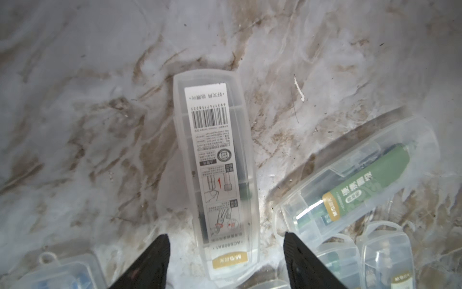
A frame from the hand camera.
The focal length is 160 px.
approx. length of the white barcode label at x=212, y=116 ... 22 millimeters
